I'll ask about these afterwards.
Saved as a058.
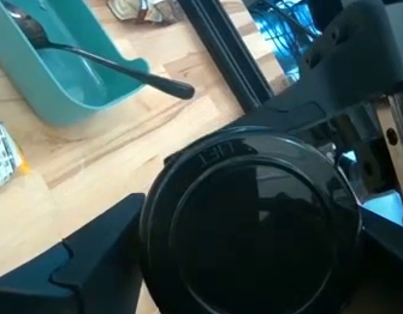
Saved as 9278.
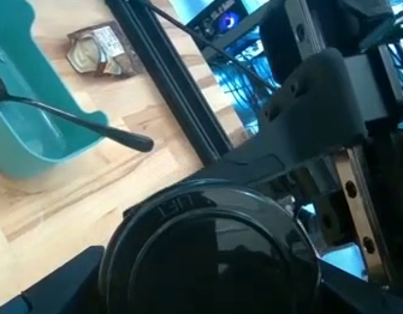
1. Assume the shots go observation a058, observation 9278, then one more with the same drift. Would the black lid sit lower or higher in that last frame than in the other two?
lower
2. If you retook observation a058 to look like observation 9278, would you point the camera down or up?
up
